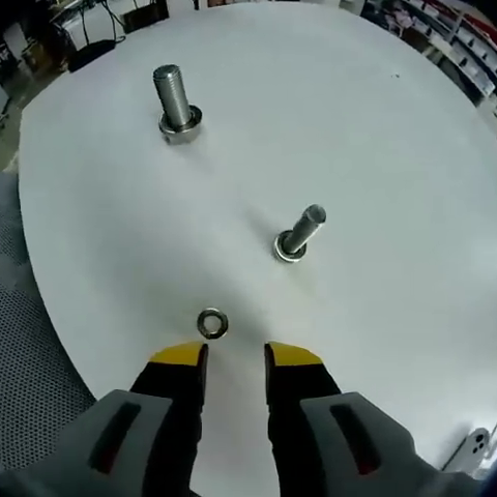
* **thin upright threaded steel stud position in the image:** x=299, y=234
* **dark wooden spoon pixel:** Not found
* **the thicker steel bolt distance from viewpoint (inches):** 5.1
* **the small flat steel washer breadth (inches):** 0.8
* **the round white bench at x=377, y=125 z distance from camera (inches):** 6.8
